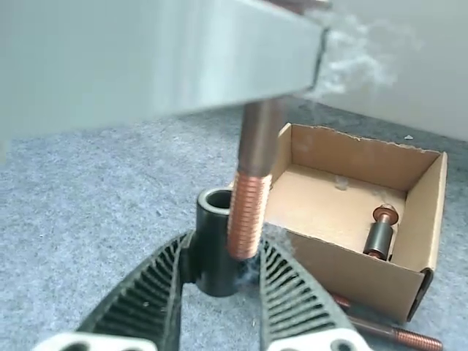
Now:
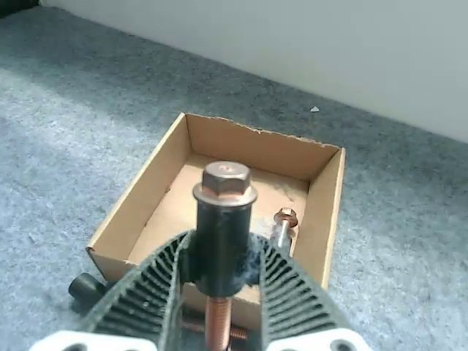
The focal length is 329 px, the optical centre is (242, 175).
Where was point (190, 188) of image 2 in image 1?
[290, 188]
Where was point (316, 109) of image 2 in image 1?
[410, 137]
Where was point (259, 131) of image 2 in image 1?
[359, 139]
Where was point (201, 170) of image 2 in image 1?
[301, 176]
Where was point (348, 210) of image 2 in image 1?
[450, 218]
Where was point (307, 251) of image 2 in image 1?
[411, 236]
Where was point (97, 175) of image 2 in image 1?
[210, 175]
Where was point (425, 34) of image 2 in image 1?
out of view
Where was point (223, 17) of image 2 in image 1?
[321, 62]
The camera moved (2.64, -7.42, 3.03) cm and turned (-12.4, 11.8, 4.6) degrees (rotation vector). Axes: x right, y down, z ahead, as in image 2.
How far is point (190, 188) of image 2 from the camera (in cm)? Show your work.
In image 1: (290, 188)
Lens distortion: small
Without the rotation = (290, 188) rotated by (12.4, -11.8, -4.6) degrees = (220, 115)
Disparity in y = 115 - 188 = -73 px
Pixels from centre = 115 - 175 = -60 px
Depth = (focal length * move down - pixels from centre * move ahead) / disparity = (329 * (-7.42) - (-60) * 3.03) / (-73) = (-2441.18 - (-181.8)) / (-73) = -2259.38 / (-73) = 31.0 cm
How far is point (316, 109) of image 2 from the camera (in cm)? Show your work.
In image 1: (410, 137)
Lens distortion: small
Without the rotation = (410, 137) rotated by (12.4, -11.8, -4.6) degrees = (332, 57)
Disparity in y = 57 - 109 = -52 px
Pixels from centre = 57 - 175 = -118 px
Depth = (focal length * move down - pixels from centre * move ahead) / disparity = (329 * (-7.42) - (-118) * 3.03) / (-52) = (-2441.18 - (-357.54)) / (-52) = -2083.64 / (-52) = 40.1 cm
